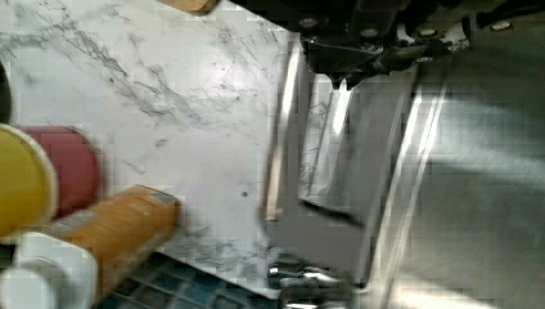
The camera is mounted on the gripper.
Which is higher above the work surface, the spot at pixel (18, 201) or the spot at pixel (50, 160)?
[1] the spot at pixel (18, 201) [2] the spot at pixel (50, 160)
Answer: 1
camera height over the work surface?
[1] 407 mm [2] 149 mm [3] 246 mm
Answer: 1
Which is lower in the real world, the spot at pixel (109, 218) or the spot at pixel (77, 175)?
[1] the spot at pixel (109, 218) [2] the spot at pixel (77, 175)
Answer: 2
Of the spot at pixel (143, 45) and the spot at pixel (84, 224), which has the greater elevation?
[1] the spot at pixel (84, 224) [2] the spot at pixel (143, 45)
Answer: 1
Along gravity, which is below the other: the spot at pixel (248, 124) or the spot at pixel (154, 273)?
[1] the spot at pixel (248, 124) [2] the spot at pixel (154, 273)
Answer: 1
